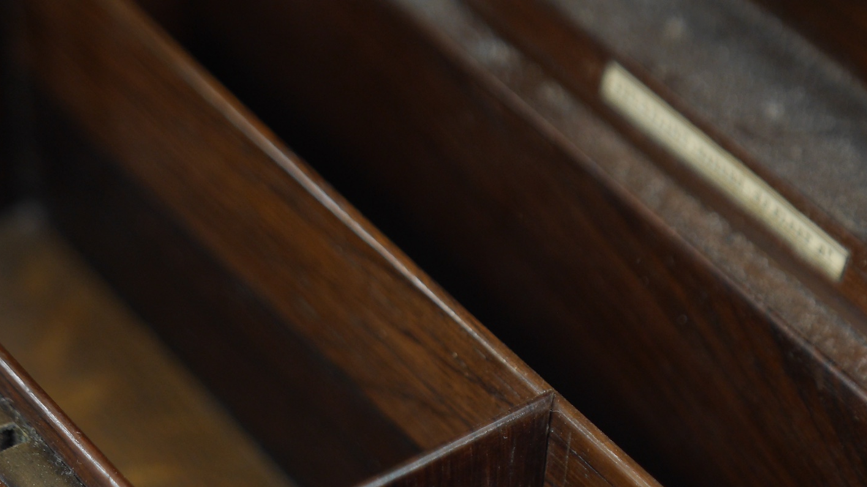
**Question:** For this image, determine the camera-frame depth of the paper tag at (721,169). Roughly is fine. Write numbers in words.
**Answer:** fifteen inches

